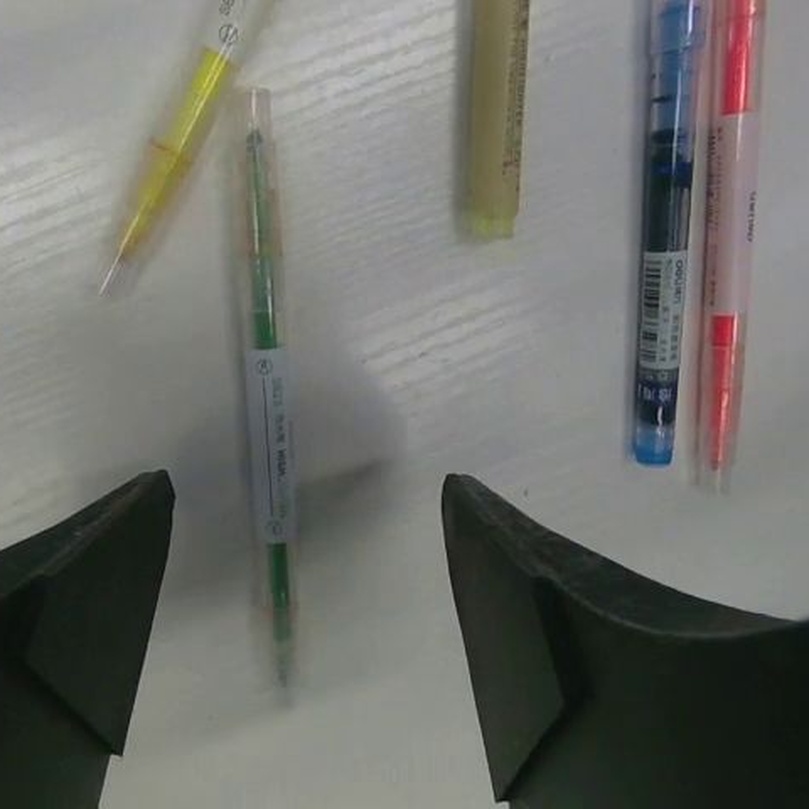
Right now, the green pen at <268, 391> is 2.4 cm from the gripper tips.
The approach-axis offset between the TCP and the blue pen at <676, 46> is 7.2 cm.
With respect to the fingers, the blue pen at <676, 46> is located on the right.
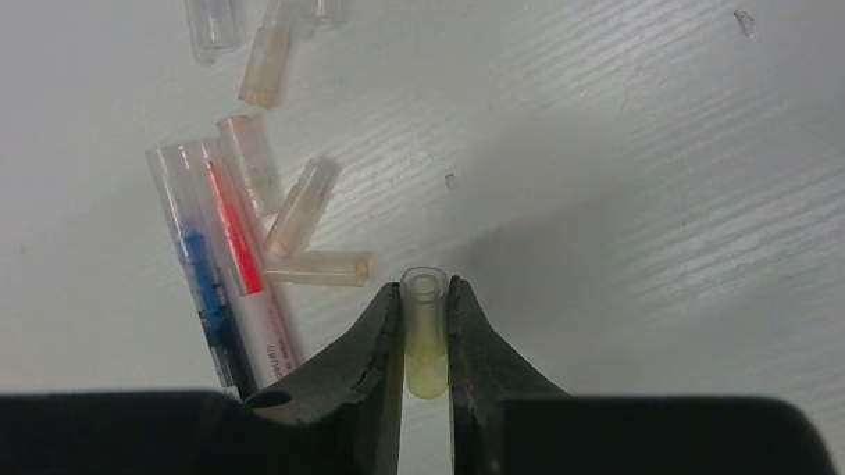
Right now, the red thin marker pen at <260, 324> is 7.2 cm from the gripper tips.
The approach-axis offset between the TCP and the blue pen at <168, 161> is 5.4 cm.
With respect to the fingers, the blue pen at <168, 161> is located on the left.
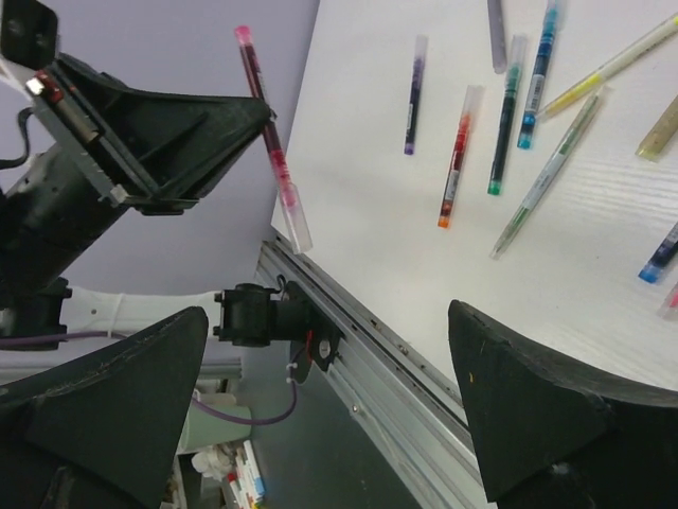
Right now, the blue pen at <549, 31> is 32.6 cm from the gripper tips.
